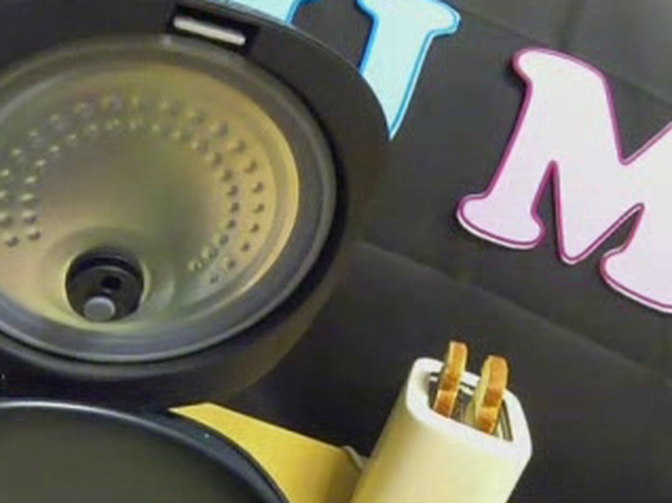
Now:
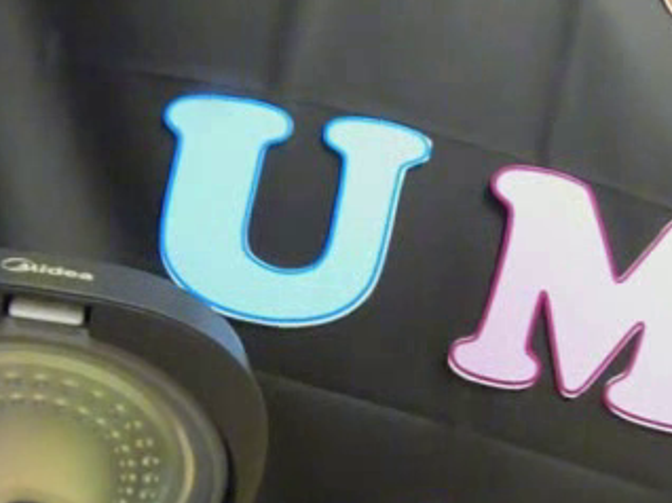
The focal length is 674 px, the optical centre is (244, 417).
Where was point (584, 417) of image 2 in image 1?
[580, 284]
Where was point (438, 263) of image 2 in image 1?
[455, 124]
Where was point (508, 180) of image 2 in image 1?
[529, 59]
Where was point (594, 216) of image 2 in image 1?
[607, 103]
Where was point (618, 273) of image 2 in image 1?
[623, 157]
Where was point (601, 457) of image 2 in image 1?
[592, 326]
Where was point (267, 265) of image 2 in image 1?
hidden
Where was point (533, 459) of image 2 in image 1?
[529, 319]
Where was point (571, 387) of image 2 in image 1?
[571, 254]
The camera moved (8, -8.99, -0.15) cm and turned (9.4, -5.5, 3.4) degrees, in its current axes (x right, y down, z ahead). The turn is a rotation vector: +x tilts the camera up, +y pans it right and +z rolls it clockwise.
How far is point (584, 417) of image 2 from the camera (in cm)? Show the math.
Same point in image 1: (580, 284)
Lens distortion: too large to triangulate
Estimated depth ≈ 75.0 cm
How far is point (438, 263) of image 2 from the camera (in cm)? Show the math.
Same point in image 1: (455, 124)
Lens distortion: too large to triangulate
Estimated depth ≈ 75.4 cm
